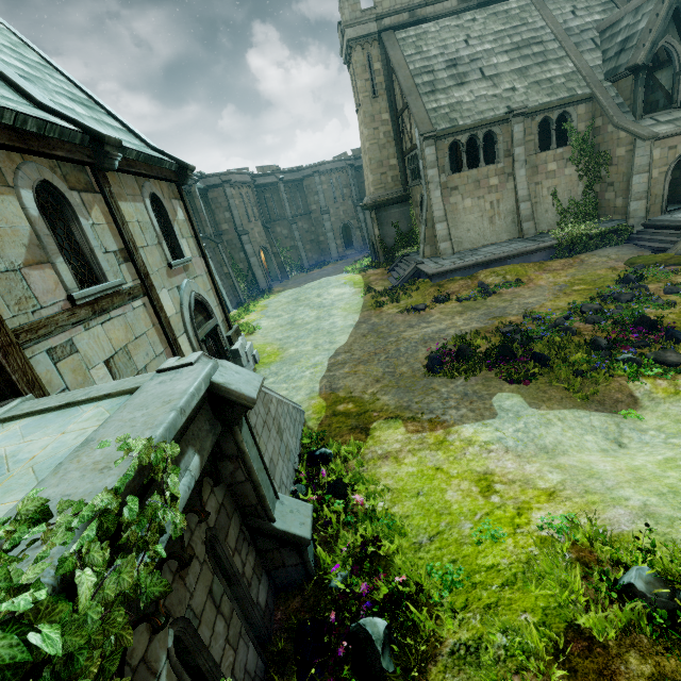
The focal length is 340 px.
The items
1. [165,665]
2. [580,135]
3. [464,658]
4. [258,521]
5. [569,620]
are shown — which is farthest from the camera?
[580,135]

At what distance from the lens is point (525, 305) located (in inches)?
534

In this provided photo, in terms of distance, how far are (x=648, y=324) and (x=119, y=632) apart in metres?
12.5

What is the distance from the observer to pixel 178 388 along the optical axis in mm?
3682

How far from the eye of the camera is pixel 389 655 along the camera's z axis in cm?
398

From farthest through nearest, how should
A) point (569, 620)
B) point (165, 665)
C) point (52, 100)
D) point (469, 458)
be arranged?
point (52, 100)
point (469, 458)
point (569, 620)
point (165, 665)

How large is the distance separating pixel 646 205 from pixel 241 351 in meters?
20.5

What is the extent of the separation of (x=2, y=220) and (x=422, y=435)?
840 cm

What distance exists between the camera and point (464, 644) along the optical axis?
393cm

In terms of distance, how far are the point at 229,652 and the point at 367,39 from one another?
2935 centimetres

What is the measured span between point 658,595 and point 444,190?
2024cm

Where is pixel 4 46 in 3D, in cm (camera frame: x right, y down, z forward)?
(-794, -696, 805)

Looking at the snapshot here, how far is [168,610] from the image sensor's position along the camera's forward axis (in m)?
3.03

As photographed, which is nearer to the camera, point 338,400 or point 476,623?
point 476,623

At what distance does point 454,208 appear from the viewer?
2014 cm

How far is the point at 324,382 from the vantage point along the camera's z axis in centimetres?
1147

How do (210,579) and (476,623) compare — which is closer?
(210,579)

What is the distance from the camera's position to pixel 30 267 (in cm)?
524

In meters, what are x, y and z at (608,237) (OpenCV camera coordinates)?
(13.62, -5.23, 17.33)

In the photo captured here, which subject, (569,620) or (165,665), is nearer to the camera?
(165,665)

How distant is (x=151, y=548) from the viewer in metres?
2.40

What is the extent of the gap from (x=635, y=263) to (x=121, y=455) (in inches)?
770

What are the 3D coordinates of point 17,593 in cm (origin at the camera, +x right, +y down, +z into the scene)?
(-155, 121, 163)
